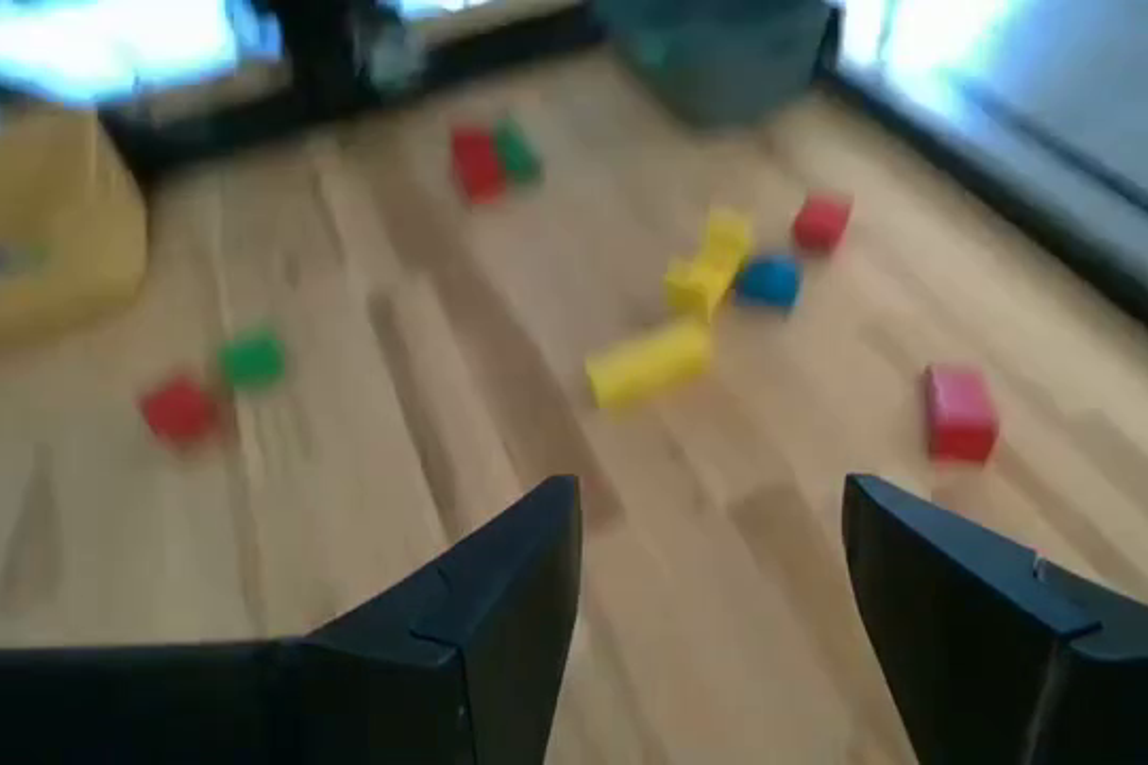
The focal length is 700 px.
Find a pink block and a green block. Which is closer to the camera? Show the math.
Pink block: at (961, 411), depth ≈ 35.5 cm
Green block: at (251, 358), depth ≈ 41.3 cm
Depths: 35.5 < 41.3
Closer: pink block
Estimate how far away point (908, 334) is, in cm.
41.5
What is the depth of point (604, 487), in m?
0.36
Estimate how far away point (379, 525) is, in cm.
35.6
